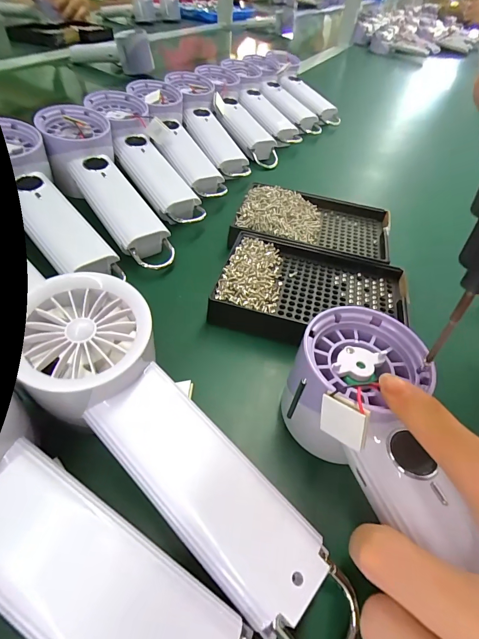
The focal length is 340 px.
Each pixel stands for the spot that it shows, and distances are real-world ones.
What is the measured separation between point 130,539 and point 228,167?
360mm

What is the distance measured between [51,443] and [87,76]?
32.94 inches

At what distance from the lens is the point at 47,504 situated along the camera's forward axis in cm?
12.3

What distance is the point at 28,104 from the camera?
3.190ft

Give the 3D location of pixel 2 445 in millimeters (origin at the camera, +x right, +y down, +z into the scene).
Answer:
(-91, 48, 132)

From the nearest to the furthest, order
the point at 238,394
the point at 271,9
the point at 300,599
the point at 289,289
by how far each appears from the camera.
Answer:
the point at 300,599
the point at 238,394
the point at 289,289
the point at 271,9

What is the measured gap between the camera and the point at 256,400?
0.742 ft

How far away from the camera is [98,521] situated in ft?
0.416

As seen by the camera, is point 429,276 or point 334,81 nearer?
point 334,81

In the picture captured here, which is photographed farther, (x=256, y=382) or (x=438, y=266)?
(x=438, y=266)

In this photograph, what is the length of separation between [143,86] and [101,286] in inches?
13.59

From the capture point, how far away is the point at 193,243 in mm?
302

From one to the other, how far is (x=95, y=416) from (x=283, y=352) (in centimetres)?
12.9

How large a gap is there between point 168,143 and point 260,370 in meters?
0.270

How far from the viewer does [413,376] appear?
168 millimetres

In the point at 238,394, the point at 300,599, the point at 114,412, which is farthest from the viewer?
the point at 238,394

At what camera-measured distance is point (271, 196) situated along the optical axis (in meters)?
0.324

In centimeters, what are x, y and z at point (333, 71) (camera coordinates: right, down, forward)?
(28.8, -76.1, 105.3)

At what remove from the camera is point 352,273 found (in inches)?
10.97

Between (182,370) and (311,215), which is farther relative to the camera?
(311,215)

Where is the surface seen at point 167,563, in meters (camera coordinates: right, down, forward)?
(-0.027, 0.092, 0.129)

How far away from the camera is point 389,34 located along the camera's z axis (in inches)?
44.35

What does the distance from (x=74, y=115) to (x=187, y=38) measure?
1.131 m
